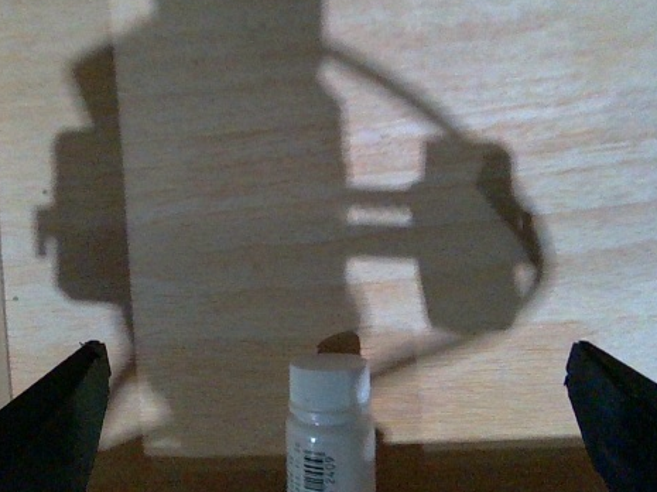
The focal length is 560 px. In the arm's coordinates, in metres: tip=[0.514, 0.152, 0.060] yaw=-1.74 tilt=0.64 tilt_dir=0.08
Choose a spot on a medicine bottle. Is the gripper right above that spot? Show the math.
Medicine bottle: at (331, 436)
Spot straight below the gripper: (359, 328)
Error right in the picture ~ -0.008 m
Error up in the picture ~ -0.032 m
Picture right, in the arm's axes = (cos(yaw), sin(yaw)) = (cos(-1.74), sin(-1.74)) = (-0.168, -0.986)
Picture up, in the arm's axes = (-sin(yaw), cos(yaw)) = (0.986, -0.168)
Move = error right * picture right + error up * picture up = -0.008 * (-0.168, -0.986) + (-0.032) * (0.986, -0.168) = (-0.030, 0.013) m
Target = tip + move = (0.514, 0.152) + (-0.030, 0.013) = (0.484, 0.165) m
Distance to move = sqrt((-0.030)**2 + 0.013**2) = 0.033 m
Lined up (within 0.02 m)? 0.033 >= 0.02, so no
